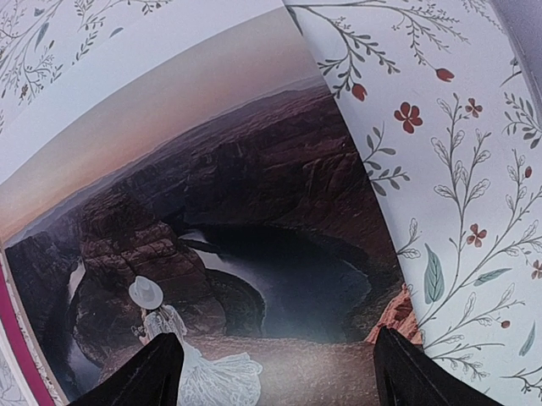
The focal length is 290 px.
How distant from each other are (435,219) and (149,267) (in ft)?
0.55

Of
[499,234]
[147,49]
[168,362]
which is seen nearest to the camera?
[168,362]

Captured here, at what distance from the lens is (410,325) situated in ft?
0.45

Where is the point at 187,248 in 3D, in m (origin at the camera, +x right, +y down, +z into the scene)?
(-0.048, 0.026, 0.157)

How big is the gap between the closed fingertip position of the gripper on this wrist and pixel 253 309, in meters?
0.06

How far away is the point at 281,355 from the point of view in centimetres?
14.9

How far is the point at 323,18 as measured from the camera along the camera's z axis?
0.489 feet

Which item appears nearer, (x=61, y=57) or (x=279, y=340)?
(x=279, y=340)

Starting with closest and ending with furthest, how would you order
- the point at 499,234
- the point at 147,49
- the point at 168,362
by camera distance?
the point at 168,362 < the point at 499,234 < the point at 147,49

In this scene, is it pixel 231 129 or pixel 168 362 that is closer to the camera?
pixel 168 362

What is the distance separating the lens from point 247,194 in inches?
5.98

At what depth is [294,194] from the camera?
14.9 centimetres

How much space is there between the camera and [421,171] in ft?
0.47

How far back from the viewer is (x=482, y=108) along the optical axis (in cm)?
13.6

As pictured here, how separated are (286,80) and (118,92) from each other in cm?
11.3

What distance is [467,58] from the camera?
13.7 centimetres

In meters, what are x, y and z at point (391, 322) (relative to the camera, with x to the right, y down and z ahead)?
(0.065, 0.067, 0.140)

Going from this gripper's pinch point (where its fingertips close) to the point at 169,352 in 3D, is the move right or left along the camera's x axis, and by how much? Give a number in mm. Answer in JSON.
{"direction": "left", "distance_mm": 37}

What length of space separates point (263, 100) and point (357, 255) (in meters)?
0.10

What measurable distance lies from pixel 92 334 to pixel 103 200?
4.00 inches

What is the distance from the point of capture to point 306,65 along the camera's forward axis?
14.7 centimetres

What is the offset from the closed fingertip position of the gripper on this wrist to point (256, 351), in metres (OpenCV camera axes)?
(-0.011, 0.034, 0.058)

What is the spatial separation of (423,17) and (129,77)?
0.646ft

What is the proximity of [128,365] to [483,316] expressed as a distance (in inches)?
7.38

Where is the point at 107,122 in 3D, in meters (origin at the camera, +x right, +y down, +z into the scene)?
(-0.110, -0.053, 0.166)

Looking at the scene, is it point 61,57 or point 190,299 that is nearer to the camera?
point 190,299

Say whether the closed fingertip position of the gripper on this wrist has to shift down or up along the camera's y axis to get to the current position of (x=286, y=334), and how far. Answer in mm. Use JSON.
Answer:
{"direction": "down", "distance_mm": 22}
